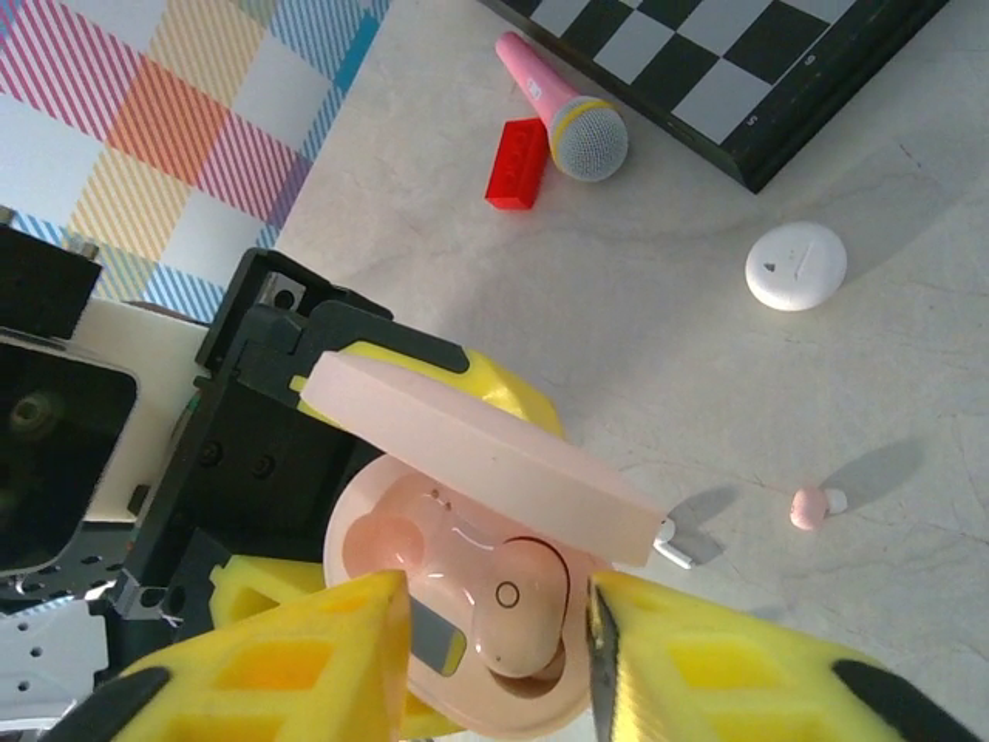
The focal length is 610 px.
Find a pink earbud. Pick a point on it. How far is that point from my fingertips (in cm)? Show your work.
Where the fingertips would meet: at (497, 602), depth ≈ 9.3 cm
Pink earbud: at (519, 602), depth ≈ 9.7 cm
Forward = object depth − fingertip depth = 9.7 − 9.3 = 0.4 cm
Right of the fingertips ≈ 0.4 cm
Down from the fingertips ≈ 0.2 cm
Total distance = √(forward² + right² + down²) = √(0.4² + 0.4² + 0.2²) = 0.6 cm
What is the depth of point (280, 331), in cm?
13.9
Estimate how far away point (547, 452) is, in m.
0.080
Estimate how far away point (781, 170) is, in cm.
35.6
